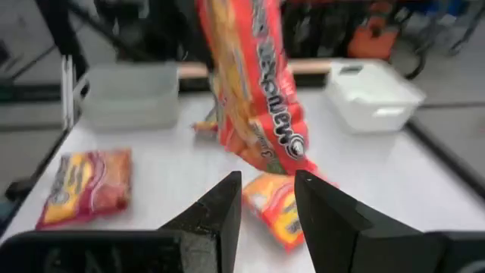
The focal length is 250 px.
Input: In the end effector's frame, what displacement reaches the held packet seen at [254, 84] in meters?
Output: 0.005 meters to the left, then 0.038 meters up, then 0.026 meters forward
